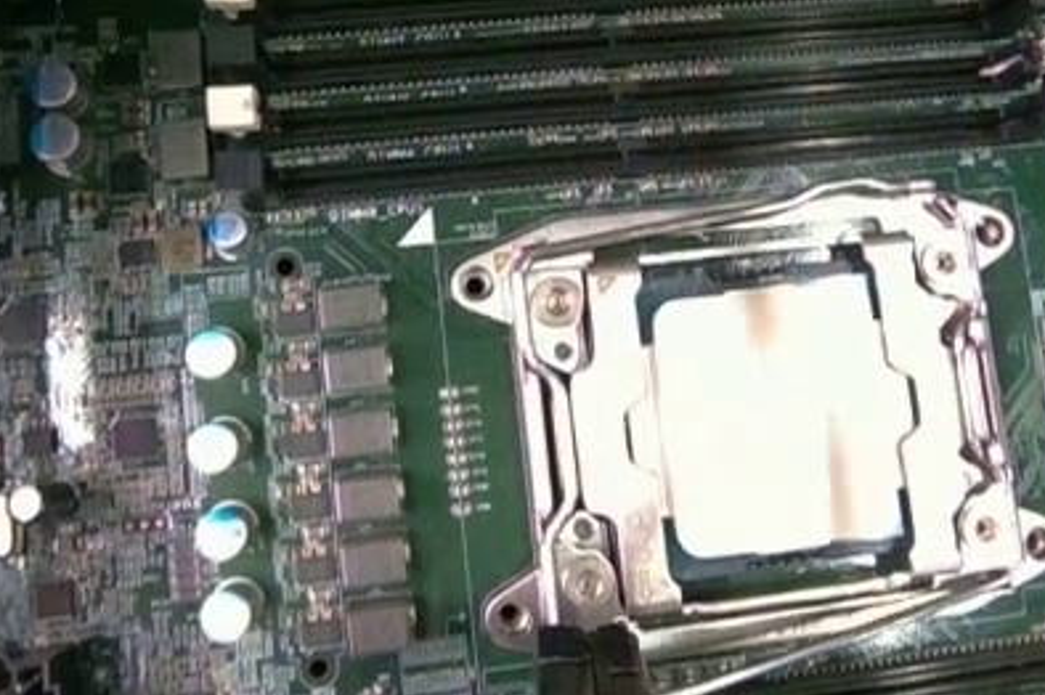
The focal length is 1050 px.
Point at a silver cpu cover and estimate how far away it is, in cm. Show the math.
Pixel: (765, 449)
Endpoints: (526, 451), (997, 393)
Size in the image = sqrt((997 - 526)**2 + (451 - 393)**2) = 475 px
Real size ~ 8.3 cm
Distance = focal length * real size / size in the image = 1050 * 8.3 / 475 = 18.3 cm
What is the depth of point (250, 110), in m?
0.163
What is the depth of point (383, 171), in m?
0.181
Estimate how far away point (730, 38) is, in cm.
19.2
